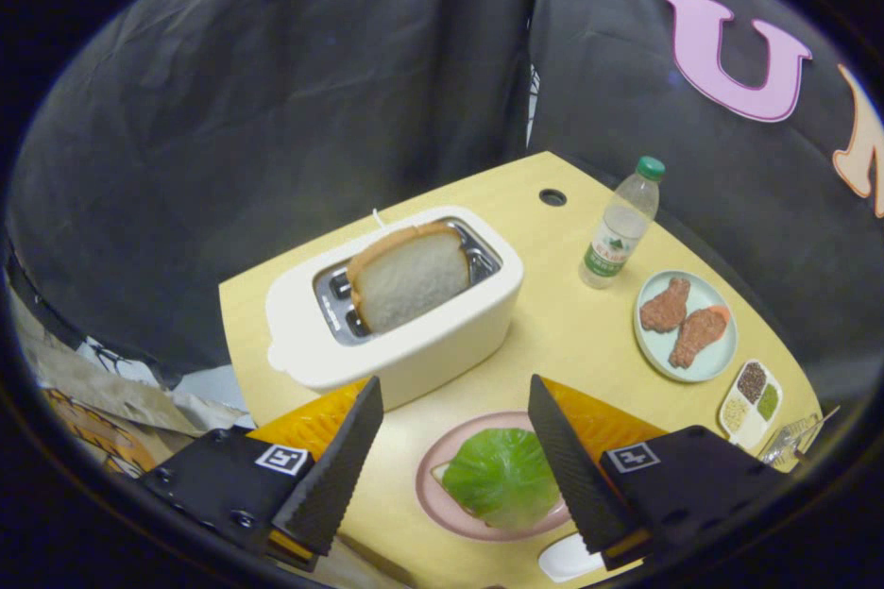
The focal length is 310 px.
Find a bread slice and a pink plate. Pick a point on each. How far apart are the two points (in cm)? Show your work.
Bread slice: at (408, 274), depth: about 22.3 cm
Pink plate: at (430, 488), depth: about 24.2 cm
Difference in the image plane: about 26.8 cm
Depth difference = 24.2 - 22.3 = 1.9 cm
Distance = sqrt(difference in the image plane^2 + depth difference^2) = sqrt(26.8^2 + 1.9^2) = 26.9 cm
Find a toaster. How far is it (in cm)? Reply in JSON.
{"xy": [325, 349], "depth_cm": 20.0}
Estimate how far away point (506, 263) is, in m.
0.26
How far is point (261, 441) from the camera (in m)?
0.06
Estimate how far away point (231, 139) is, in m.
0.38
